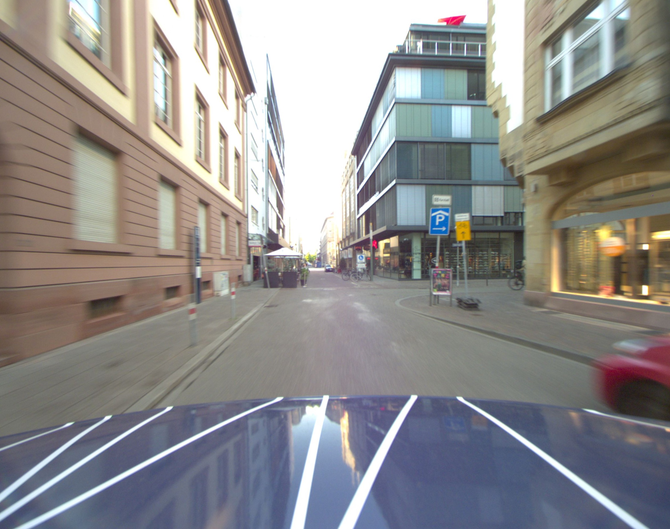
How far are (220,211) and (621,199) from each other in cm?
1503

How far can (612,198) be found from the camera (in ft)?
26.7

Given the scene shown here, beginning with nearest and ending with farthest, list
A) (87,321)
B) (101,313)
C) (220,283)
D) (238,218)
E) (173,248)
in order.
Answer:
(87,321)
(101,313)
(173,248)
(220,283)
(238,218)

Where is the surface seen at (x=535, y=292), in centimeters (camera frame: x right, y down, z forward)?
(614, 86, 824)

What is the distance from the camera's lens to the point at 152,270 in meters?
7.05

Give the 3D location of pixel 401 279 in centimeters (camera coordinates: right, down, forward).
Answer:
(509, 116, 2037)

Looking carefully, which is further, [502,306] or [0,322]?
[502,306]

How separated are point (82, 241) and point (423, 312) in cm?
871

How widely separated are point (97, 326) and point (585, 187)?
11707 millimetres

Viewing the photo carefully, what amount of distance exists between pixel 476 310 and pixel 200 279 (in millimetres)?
9845

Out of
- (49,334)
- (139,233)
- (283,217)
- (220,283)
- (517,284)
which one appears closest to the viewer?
(49,334)

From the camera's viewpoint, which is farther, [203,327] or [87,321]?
[203,327]

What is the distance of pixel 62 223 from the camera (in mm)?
4433

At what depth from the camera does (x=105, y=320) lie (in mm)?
5492

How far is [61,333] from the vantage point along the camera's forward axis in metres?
4.34

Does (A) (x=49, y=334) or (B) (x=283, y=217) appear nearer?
(A) (x=49, y=334)

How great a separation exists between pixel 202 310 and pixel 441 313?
7866mm

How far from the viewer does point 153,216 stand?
23.3 feet

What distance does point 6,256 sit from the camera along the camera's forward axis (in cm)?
359

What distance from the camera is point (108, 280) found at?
5.48 m

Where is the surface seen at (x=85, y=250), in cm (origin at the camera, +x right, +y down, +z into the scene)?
(-481, -27, 482)

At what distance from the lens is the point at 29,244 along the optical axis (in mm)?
3894

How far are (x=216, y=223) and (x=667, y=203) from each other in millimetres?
15276
